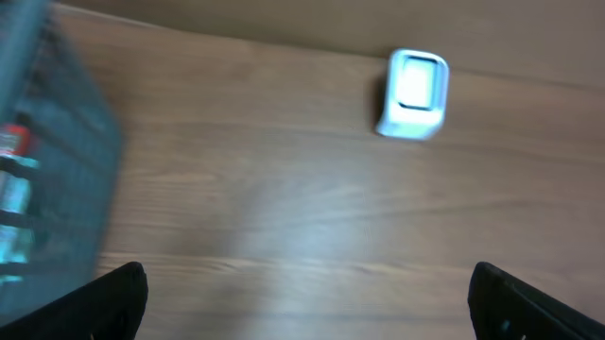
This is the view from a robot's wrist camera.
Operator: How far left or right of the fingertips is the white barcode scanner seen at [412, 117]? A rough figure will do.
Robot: 17 centimeters right
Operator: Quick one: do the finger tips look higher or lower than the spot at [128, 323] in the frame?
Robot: higher
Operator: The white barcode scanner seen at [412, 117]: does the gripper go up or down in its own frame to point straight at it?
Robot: down
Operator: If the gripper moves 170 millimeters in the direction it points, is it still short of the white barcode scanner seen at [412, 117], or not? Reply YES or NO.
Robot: YES
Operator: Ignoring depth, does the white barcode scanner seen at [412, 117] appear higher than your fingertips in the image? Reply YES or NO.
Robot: YES
